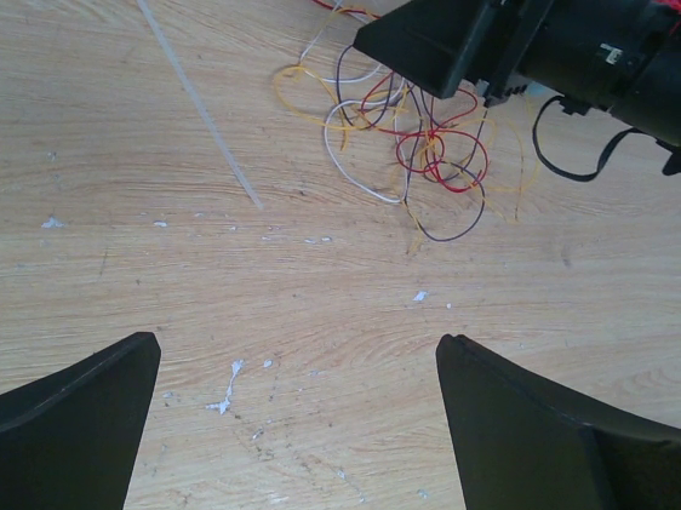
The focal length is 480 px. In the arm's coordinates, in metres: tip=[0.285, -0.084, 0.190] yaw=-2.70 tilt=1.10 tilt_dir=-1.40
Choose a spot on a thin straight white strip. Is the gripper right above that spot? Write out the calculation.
Thin straight white strip: pixel (213, 132)
Going straight down, the gripper lands at: (154, 358)
Gap right in the image ~ 0.035 m
Gap up in the image ~ 0.165 m
Image right, in the arm's axes = (cos(yaw), sin(yaw)) = (cos(-2.70), sin(-2.70)) = (-0.904, -0.427)
Image up, in the arm's axes = (-sin(yaw), cos(yaw)) = (0.427, -0.904)
Move = gap right * image right + gap up * image up = 0.035 * (-0.904, -0.427) + 0.165 * (0.427, -0.904) = (0.039, -0.164) m
Target = tip + move = (0.285, -0.084) + (0.039, -0.164) = (0.324, -0.248) m
Length of the move = sqrt(0.039**2 + (-0.164)**2) = 0.169 m
Lined up (within 0.02 m)? 0.169 >= 0.02, so no
